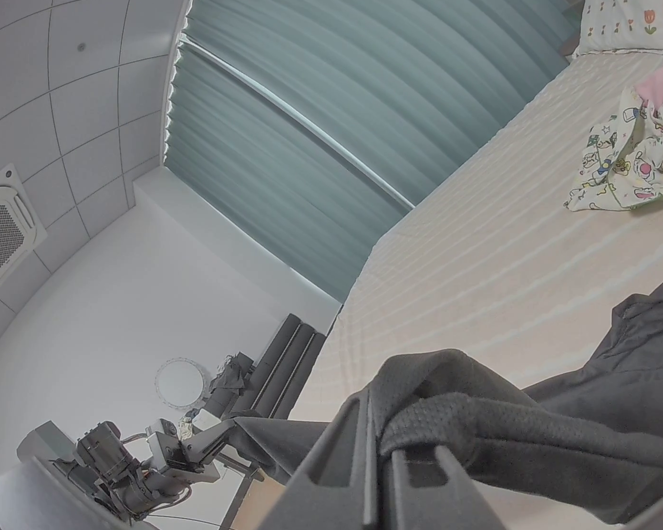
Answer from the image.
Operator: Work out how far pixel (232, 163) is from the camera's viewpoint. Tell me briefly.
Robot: The distance from the camera to pixel (232, 163) is 2.27 m.
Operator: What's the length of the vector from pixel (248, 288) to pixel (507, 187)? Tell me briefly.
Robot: The 3D distance between pixel (248, 288) and pixel (507, 187) comes to 2.56 m.
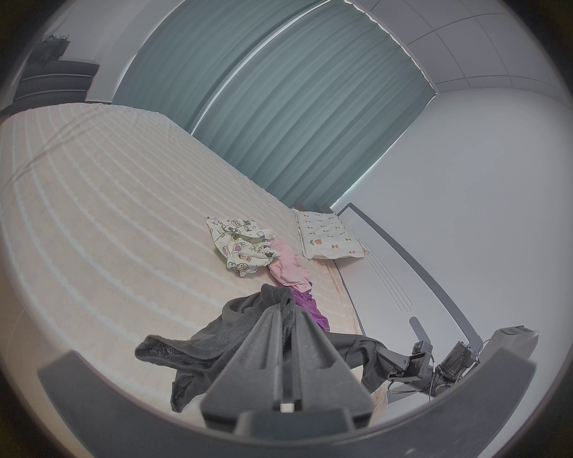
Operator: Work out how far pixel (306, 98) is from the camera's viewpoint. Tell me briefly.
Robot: The distance from the camera to pixel (306, 98) is 1.28 m.
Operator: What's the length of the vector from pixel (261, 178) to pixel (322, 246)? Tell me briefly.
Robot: The 3D distance between pixel (261, 178) and pixel (322, 246) comes to 1.09 m.
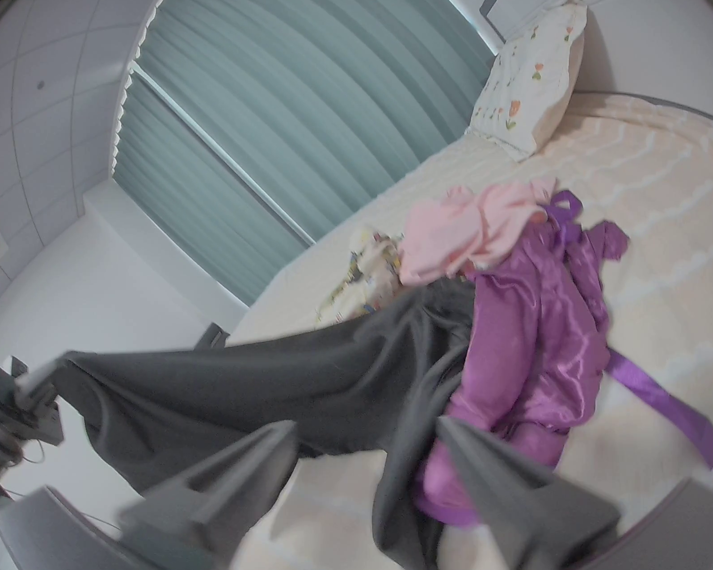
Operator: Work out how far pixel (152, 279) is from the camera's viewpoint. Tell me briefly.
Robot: The distance from the camera to pixel (152, 279) is 2.20 m.
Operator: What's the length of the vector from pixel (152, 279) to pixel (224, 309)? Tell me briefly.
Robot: The 3D distance between pixel (152, 279) and pixel (224, 309) comes to 0.97 m.
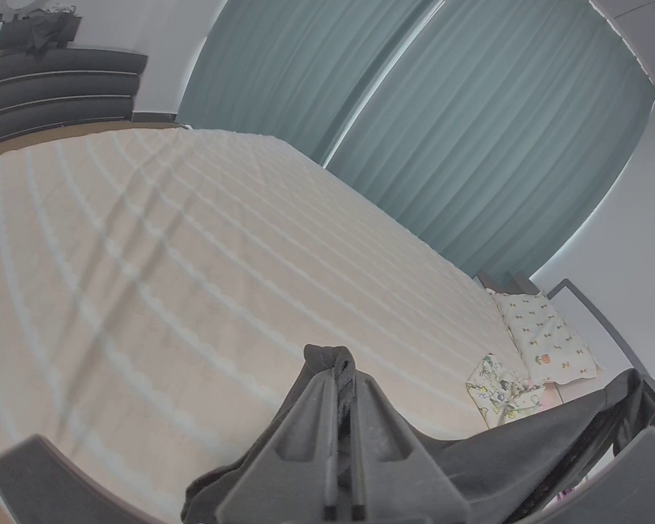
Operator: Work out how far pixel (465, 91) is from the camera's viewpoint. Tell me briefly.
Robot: The distance from the camera to pixel (465, 91) is 1.01 m.
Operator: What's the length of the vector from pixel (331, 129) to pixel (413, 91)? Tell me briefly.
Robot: The 3D distance between pixel (331, 129) and pixel (413, 91) comes to 0.60 m.
